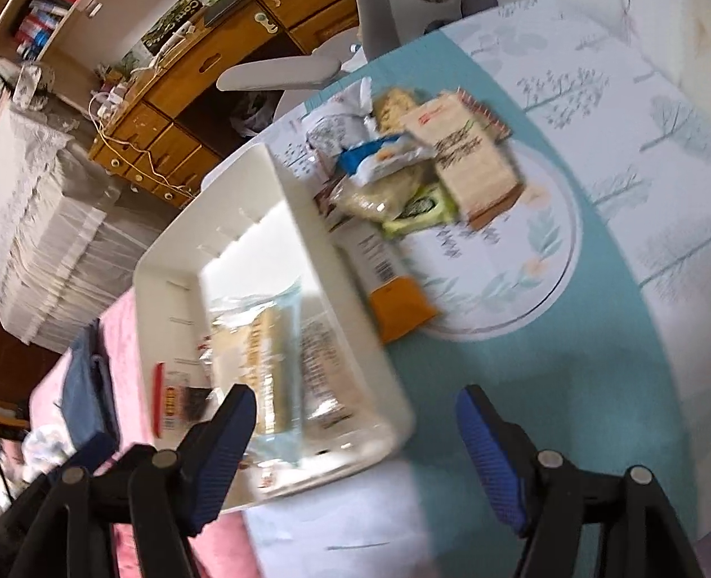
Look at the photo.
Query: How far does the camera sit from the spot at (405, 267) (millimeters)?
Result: I'd estimate 302 millimeters.
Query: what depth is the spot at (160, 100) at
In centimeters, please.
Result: It's 87.6 centimeters away.
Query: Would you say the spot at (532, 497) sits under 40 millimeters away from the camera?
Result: Nope
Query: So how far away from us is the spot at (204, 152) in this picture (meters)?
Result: 1.131 meters from the camera.
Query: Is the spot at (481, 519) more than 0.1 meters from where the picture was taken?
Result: Yep
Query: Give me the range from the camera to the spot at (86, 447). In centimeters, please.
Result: Maybe 14.1 centimeters.
